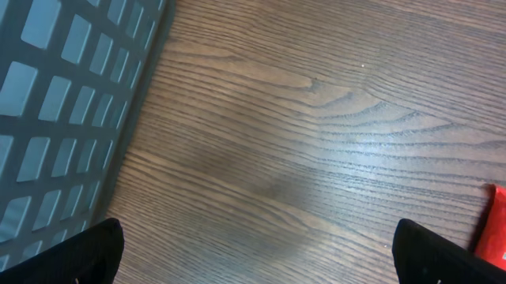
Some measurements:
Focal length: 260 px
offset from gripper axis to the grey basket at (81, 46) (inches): 4.0 to the left, 2.3 up
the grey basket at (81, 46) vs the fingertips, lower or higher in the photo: higher
